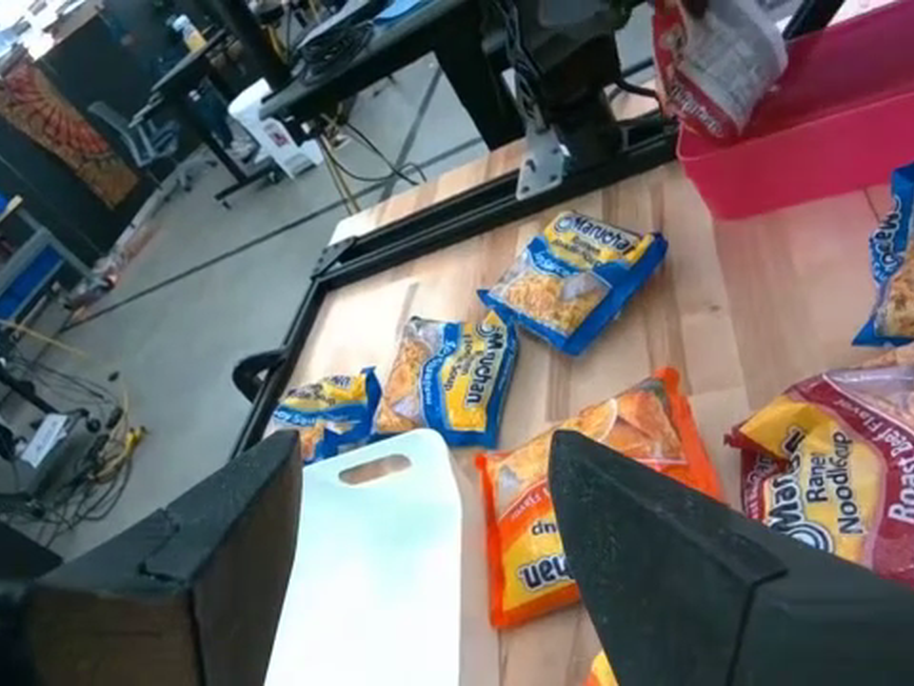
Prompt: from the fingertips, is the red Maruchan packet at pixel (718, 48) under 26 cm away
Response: Nope

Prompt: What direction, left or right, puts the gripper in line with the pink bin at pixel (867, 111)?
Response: Right

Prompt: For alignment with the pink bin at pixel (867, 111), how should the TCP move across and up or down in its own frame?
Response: 0.30 m right; 0.06 m up

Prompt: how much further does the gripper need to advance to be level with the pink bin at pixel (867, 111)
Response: 0.31 m

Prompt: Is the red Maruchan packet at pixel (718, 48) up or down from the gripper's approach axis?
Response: Up

